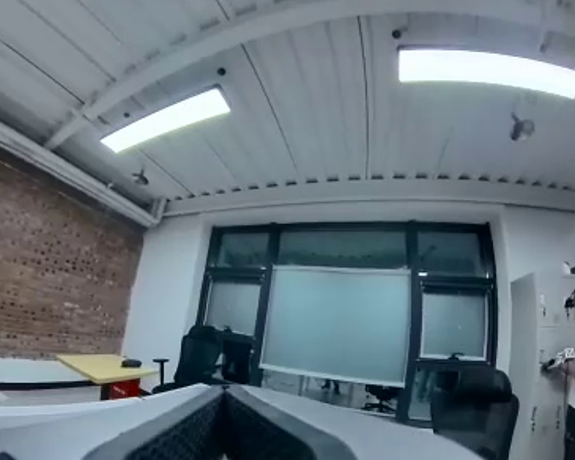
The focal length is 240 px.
The photo places the surface at (230,370) at a depth of 2.68 metres.
As the crow flies, the surface at (356,240) to the surface at (320,243) is 0.46 metres.
The range from the camera to the surface at (98,137) is 2.10 metres.
